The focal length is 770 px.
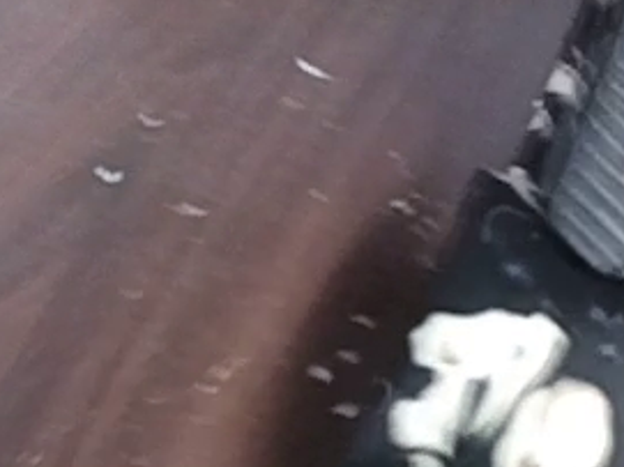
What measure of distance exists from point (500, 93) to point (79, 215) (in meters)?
0.12

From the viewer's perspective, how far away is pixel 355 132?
0.21 metres

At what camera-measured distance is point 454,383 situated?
10.8cm

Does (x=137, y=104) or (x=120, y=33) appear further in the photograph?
(x=120, y=33)

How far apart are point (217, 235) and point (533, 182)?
8.1cm

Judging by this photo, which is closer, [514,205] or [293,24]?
[514,205]

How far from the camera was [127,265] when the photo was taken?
180 mm

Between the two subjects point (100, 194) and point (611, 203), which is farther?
point (100, 194)

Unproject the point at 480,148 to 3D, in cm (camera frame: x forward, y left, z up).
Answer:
(20.7, -4.5, 2.4)

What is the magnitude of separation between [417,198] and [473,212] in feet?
0.22

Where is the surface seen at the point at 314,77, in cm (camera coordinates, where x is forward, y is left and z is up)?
(22.2, 0.0, 4.5)

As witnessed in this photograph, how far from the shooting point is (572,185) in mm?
122

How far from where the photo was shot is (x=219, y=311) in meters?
0.17

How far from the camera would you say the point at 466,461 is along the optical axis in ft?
0.35

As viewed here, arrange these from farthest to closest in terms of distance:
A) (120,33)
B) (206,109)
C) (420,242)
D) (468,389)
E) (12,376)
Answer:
1. (120,33)
2. (206,109)
3. (420,242)
4. (12,376)
5. (468,389)

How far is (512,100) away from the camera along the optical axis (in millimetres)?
220

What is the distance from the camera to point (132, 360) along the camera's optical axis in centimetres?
16.5

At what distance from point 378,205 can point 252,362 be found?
53 millimetres

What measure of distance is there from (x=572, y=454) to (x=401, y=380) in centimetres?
2.7

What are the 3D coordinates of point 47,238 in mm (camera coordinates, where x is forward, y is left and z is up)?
(185, 65, 0)

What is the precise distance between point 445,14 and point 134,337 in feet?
0.48

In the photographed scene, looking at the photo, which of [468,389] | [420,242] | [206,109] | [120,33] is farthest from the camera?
[120,33]

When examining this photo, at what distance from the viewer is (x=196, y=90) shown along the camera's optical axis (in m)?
0.22
